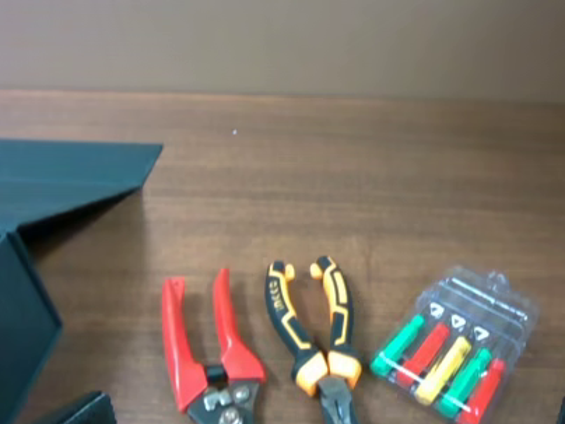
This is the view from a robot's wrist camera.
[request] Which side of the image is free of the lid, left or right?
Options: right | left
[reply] right
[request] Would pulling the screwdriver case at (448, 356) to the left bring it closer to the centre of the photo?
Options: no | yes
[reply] yes
